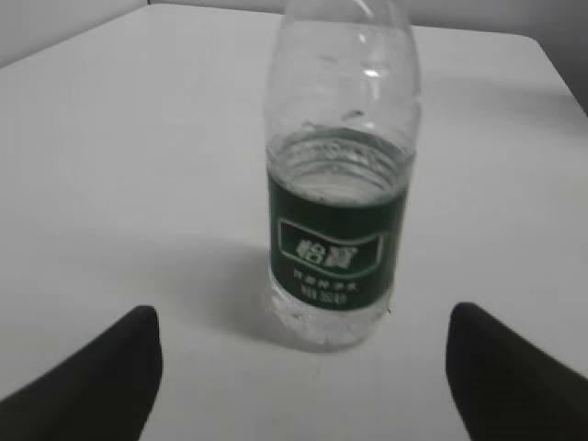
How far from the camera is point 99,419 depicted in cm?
8.7

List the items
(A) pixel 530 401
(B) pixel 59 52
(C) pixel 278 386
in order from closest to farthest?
1. (A) pixel 530 401
2. (C) pixel 278 386
3. (B) pixel 59 52

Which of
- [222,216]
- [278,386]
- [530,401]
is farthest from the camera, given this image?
[222,216]

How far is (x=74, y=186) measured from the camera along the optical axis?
1.029ft

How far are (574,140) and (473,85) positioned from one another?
122 mm

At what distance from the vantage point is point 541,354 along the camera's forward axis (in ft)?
0.30

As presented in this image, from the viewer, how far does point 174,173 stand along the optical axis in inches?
13.44

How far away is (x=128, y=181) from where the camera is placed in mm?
327

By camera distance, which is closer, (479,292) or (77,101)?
(479,292)

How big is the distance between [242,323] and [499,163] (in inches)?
10.53

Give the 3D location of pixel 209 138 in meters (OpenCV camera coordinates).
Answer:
(-0.076, -0.060, 0.390)

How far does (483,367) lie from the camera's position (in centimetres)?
9.9

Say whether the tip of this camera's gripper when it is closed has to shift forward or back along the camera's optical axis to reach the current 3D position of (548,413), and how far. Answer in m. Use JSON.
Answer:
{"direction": "back", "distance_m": 0.045}

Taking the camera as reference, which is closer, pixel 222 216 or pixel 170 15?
pixel 222 216

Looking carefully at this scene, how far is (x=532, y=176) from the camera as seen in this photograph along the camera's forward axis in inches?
14.76

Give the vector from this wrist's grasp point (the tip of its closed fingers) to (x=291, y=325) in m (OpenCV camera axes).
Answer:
(-0.005, 0.026, 0.105)

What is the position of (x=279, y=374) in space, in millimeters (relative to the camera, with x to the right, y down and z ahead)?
(-8, 78, 212)

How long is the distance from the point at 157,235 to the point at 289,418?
0.475 feet

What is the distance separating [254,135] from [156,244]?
0.16m

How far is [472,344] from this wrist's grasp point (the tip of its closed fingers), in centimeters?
4.1

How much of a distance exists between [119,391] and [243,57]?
502 mm

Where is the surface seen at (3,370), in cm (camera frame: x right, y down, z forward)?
(-13.4, 7.4, 20.7)

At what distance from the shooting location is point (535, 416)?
8.0 cm

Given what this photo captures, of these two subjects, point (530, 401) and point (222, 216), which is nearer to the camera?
point (530, 401)

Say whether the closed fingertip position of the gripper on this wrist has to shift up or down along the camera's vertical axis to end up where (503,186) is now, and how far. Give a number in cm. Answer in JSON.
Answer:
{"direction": "up", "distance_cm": 4.9}

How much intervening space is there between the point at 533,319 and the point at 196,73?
1.297 ft

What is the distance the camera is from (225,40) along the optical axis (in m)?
0.58
